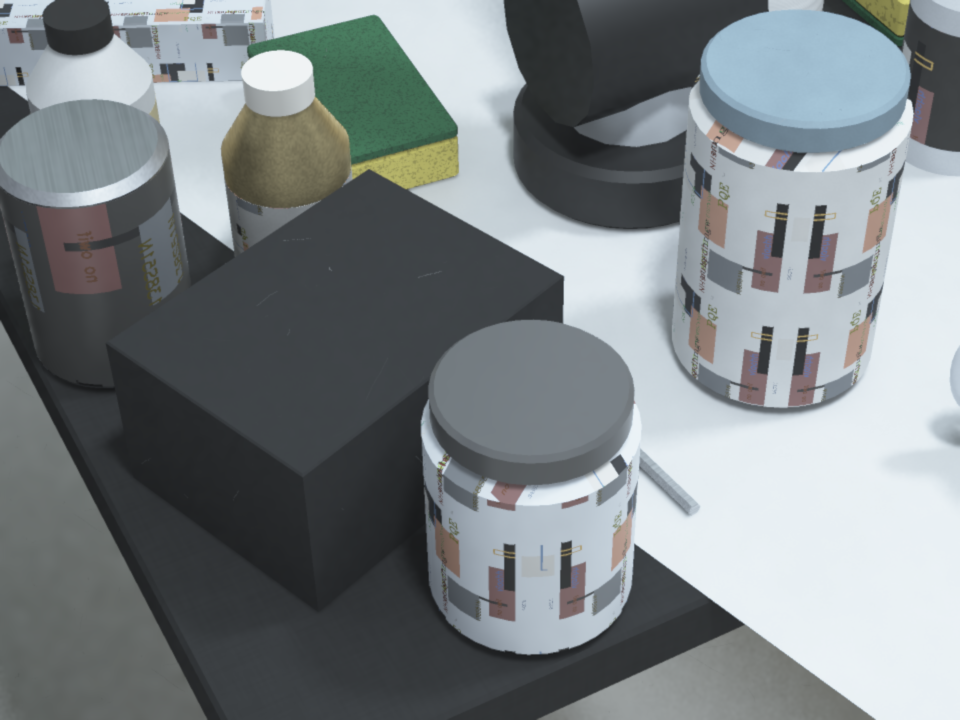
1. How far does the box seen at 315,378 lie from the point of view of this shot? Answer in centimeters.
71.4 cm
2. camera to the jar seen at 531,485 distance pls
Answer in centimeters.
65.0 cm
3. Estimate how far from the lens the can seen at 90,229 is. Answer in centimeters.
76.0 cm
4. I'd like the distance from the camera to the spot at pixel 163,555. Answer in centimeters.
75.4 cm
